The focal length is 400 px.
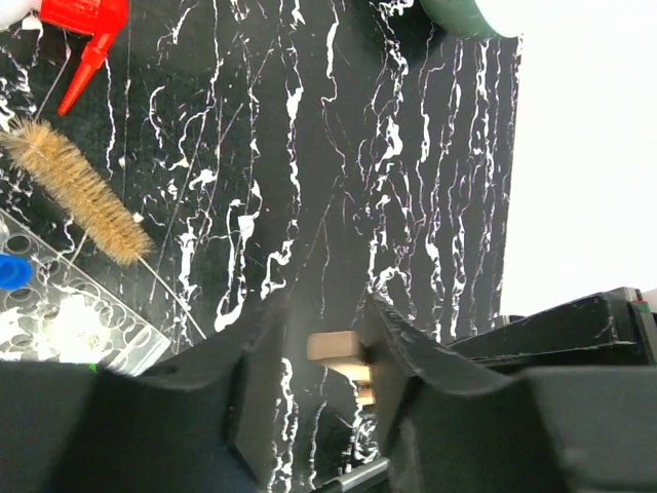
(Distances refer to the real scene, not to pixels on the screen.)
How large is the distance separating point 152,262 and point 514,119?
1.723ft

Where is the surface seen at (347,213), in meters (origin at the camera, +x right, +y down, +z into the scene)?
(0.017, -0.035, 0.379)

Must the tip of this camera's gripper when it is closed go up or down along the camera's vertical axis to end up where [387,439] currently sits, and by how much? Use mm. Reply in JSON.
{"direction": "down", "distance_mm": 32}

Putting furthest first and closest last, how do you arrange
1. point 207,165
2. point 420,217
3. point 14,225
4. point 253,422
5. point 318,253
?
point 420,217
point 318,253
point 207,165
point 14,225
point 253,422

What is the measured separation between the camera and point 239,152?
0.993ft

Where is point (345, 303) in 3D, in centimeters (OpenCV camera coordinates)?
(1.5, 5.1, 38.8)

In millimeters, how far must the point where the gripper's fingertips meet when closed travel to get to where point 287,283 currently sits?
197

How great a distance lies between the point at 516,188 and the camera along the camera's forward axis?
0.588 m

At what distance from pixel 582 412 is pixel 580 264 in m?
0.639

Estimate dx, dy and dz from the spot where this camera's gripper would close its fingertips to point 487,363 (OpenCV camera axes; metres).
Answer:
(0.075, 0.033, 0.037)

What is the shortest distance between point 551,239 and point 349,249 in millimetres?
385

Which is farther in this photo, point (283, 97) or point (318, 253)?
point (318, 253)

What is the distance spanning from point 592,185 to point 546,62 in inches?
8.09

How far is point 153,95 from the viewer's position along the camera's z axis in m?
0.259

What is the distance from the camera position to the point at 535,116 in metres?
0.605

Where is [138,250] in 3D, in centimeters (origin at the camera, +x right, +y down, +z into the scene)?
(-12.0, 0.0, 25.0)

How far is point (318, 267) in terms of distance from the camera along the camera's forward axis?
1.190ft

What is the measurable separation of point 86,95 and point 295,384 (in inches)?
10.65

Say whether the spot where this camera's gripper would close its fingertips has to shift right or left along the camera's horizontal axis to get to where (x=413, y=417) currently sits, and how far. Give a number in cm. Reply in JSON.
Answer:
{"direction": "right", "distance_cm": 1.8}

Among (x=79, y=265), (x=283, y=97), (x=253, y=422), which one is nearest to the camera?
(x=253, y=422)

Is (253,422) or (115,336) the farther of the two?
(115,336)

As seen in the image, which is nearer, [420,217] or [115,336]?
[115,336]

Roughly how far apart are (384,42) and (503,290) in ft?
1.285

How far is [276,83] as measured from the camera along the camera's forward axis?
317 millimetres

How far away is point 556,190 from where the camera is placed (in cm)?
59.6

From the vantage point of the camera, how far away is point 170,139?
10.60 inches

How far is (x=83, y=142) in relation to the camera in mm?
237
